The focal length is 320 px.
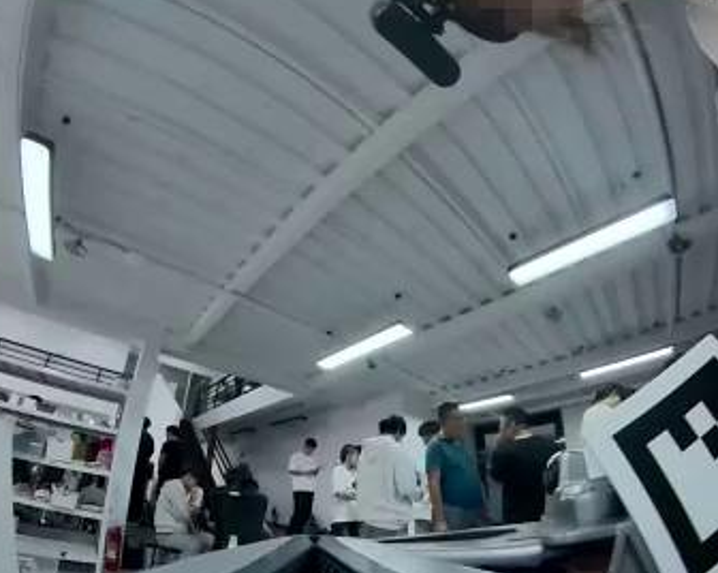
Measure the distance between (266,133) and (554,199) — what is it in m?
1.999

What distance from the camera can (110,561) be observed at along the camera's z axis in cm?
183.2

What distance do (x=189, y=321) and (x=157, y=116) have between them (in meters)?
2.491

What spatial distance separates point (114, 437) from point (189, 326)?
62.58 inches

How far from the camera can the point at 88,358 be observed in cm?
461.2

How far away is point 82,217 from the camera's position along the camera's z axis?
7.072ft

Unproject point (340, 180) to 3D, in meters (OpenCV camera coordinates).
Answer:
(-0.103, -0.660, 2.056)

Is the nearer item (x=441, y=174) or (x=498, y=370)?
(x=441, y=174)

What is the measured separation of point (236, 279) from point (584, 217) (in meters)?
2.917

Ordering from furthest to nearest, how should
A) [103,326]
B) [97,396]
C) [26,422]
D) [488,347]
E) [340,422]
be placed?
[340,422]
[488,347]
[103,326]
[97,396]
[26,422]

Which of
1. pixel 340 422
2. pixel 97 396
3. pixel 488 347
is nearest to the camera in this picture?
pixel 97 396

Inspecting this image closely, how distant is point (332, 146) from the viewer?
202.2cm

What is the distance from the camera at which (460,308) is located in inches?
134.44

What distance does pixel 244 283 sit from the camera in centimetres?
276.4

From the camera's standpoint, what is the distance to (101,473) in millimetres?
2072

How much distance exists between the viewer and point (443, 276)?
9.832 ft

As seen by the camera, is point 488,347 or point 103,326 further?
point 488,347

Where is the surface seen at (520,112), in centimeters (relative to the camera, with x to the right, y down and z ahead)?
(93.8, -104.8, 183.0)

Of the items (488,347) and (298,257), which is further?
(488,347)

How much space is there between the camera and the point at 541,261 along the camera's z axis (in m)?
2.225

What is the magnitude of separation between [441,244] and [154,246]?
2411 mm

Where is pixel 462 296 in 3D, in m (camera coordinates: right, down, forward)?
(1.024, 0.071, 3.225)

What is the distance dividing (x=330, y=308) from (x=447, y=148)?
6.314ft
